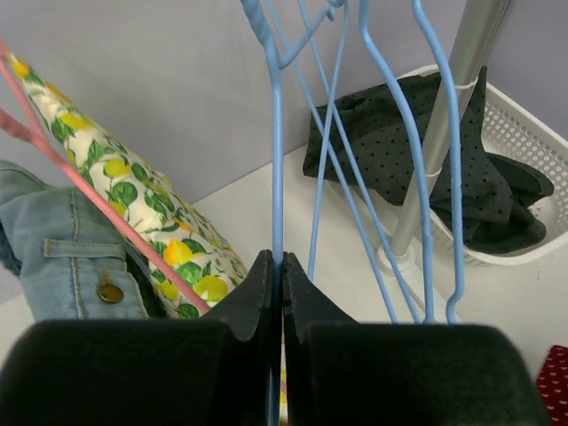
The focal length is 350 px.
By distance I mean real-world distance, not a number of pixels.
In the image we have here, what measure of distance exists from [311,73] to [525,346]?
1.622 feet

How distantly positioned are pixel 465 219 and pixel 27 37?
521mm

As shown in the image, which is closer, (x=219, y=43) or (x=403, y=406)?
(x=403, y=406)

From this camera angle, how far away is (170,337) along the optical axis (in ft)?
0.111

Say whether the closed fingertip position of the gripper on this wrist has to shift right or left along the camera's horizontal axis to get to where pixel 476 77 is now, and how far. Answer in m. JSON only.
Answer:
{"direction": "right", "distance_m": 0.121}

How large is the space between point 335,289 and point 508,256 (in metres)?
0.239

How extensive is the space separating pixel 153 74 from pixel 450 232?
1.406ft

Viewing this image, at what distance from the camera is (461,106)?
0.233 m

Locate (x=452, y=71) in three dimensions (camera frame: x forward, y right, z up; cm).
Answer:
(21.7, 10.5, 9.2)

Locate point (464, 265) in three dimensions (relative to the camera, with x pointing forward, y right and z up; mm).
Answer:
(524, 273, -76)

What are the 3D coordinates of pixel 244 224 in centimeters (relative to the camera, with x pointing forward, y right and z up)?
(60.0, -7.1, -1.5)

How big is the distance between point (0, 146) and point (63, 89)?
0.100 m

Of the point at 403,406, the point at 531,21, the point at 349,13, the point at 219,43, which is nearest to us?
the point at 403,406

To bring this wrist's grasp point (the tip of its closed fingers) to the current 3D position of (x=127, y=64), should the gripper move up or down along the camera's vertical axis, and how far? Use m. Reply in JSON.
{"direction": "up", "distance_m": 0.190}

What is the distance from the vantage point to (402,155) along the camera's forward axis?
0.491 metres

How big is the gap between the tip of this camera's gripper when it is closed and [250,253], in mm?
430

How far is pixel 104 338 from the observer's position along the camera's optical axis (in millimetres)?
34

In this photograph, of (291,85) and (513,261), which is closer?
(513,261)

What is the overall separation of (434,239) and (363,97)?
0.256 meters

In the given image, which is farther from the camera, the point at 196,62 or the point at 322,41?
the point at 322,41

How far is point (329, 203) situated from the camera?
59.9cm

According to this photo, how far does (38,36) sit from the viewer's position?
32.4cm

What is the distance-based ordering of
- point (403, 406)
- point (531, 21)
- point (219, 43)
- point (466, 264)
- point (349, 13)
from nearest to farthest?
point (403, 406)
point (219, 43)
point (349, 13)
point (466, 264)
point (531, 21)

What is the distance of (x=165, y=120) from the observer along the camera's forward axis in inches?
18.42

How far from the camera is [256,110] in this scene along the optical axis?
1.766ft

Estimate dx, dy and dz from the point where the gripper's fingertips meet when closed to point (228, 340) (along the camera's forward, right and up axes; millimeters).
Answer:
(-112, -4, 6)

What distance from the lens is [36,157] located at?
41.5 centimetres
